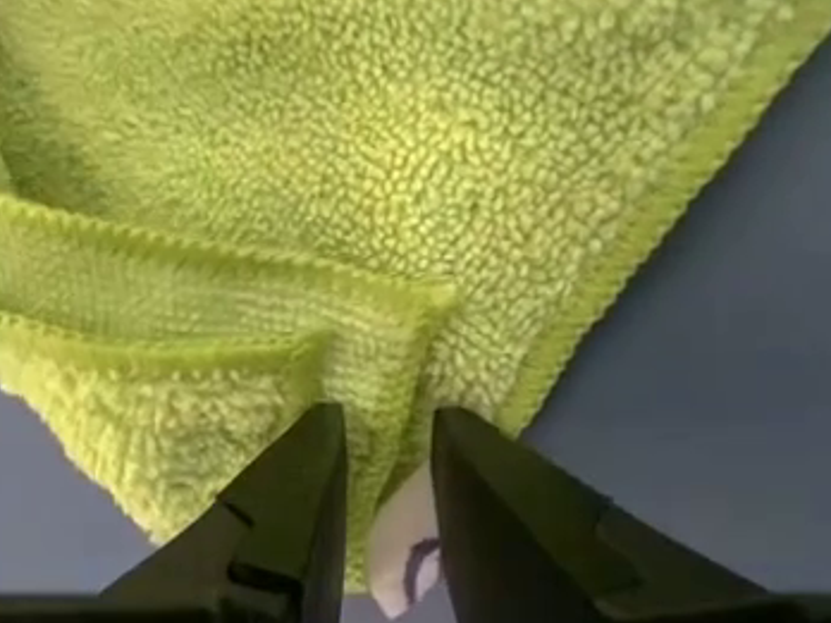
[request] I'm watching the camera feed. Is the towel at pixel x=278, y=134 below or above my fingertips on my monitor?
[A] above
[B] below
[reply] [A] above
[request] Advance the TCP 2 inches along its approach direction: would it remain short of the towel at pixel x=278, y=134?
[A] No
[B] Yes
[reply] [A] No
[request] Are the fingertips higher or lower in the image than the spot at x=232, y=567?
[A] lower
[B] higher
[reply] [B] higher
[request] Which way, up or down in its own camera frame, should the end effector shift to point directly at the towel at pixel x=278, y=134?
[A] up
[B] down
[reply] [A] up
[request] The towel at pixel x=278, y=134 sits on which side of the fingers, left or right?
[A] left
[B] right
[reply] [A] left
